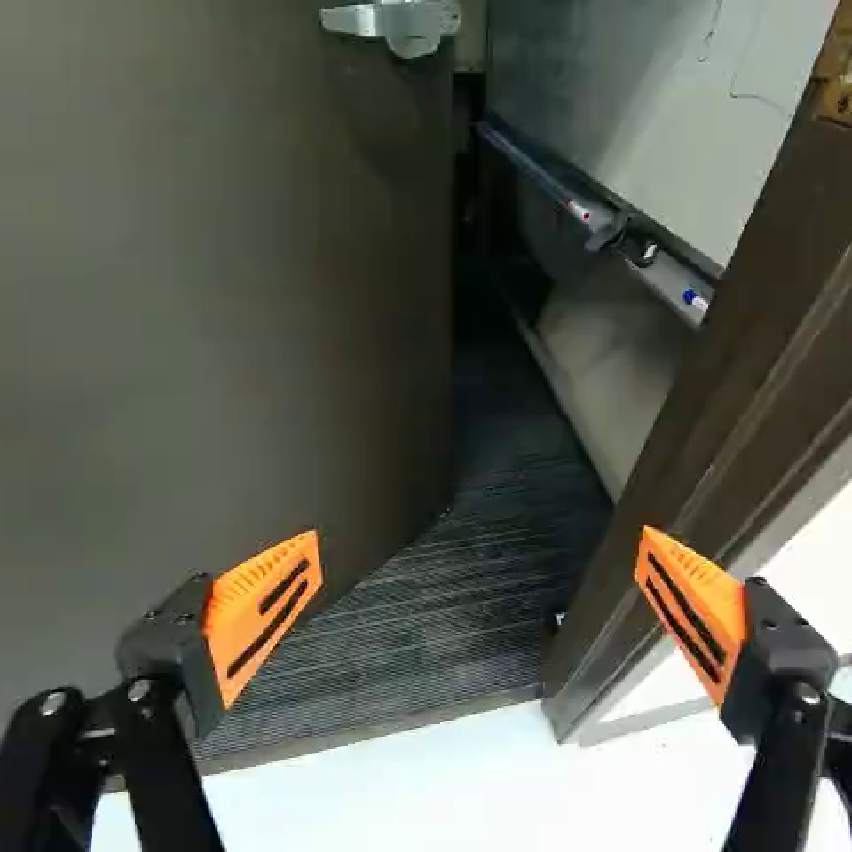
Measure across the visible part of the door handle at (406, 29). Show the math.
Actual span ≈ 14.2 cm
Endpoints: (323, 29), (457, 29)
Span in the image = 457 - 323 = 134 px
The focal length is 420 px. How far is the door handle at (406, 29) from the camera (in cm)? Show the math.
Depth = focal length · actual span / span in the image = 420 · 14.2 / 134 = 44.5 cm
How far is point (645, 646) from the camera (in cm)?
47.1
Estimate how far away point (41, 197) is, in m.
0.338
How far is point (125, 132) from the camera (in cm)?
35.4
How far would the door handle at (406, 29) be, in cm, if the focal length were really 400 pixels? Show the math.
Depth = focal length · actual span / span in the image = 400 · 14.2 / 134 = 42.4 cm
